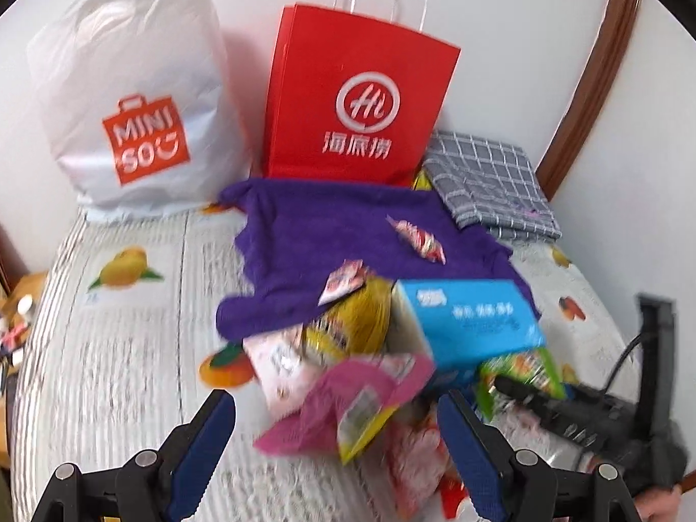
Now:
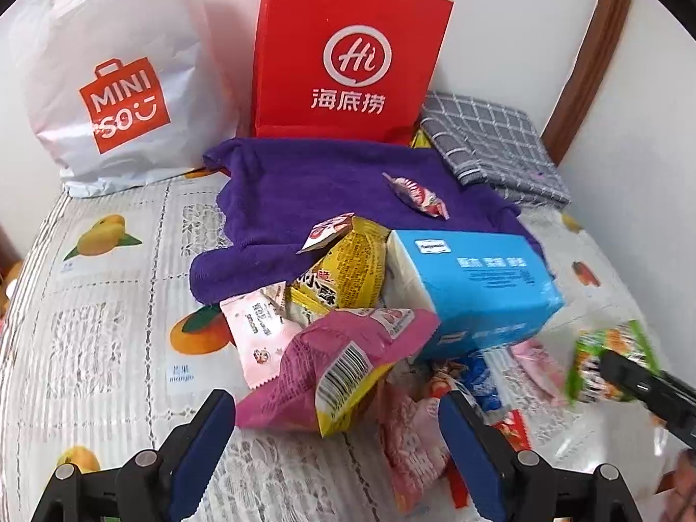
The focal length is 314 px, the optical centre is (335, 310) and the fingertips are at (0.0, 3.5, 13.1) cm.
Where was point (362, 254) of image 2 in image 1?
[372, 309]
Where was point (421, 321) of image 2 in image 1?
[421, 366]
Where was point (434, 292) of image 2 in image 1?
[432, 340]
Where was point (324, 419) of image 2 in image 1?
[344, 450]
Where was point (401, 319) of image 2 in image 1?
[404, 366]
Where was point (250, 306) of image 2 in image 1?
[273, 349]
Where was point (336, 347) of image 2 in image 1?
[353, 392]
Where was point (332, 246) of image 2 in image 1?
[346, 299]
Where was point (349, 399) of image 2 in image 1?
[363, 434]
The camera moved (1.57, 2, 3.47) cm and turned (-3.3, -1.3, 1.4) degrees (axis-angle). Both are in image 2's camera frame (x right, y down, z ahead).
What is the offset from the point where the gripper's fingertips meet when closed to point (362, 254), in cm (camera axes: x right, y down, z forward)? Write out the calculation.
In image 1: (372, 309)
Lens distortion: small
Without the rotation = (372, 309) rotated by (3.3, 1.3, -1.4) degrees = (379, 290)
Disparity in y = 290 - 254 = 36 px
Pixels from centre = 290 - 310 = -20 px
Depth = (focal length * move down - pixels from centre * move ahead) / disparity = (314 * 2 - (-20) * 3.47) / 36 = (628 - (-69.4)) / 36 = 697.4 / 36 = 19.4 cm
Right of the camera = (x - centre x) * depth / focal length = (362 - 335) * 19.4 / 314 = 1.7 cm
Down from the camera = (y - centre y) * depth / focal length = (254 - 310) * 19.4 / 314 = -3.5 cm
From the fingertips = (right, down, depth) - fingertips = (1.7, -3.5, 19.4) - (0.0, 3.5, 13.1) = (1.7, -7.0, 6.3) cm
Would closing now pinch that exact spot? no
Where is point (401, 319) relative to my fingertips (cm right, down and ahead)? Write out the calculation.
In image 1: (404, 366)
Lens distortion: small
Without the rotation = (404, 366) rotated by (3.3, 1.3, -1.4) degrees = (412, 346)
Disparity in y = 346 - 319 = 27 px
Pixels from centre = 346 - 310 = 36 px
Depth = (focal length * move down - pixels from centre * move ahead) / disparity = (314 * 2 - 36 * 3.47) / 27 = (628 - 124.92) / 27 = 503.08 / 27 = 18.6 cm
Right of the camera = (x - centre x) * depth / focal length = (401 - 335) * 18.6 / 314 = 3.9 cm
Down from the camera = (y - centre y) * depth / focal length = (319 - 310) * 18.6 / 314 = 0.5 cm
From the fingertips = (right, down, depth) - fingertips = (3.9, 0.5, 18.6) - (0.0, 3.5, 13.1) = (3.9, -3.0, 5.5) cm
Would closing now pinch that exact spot? no
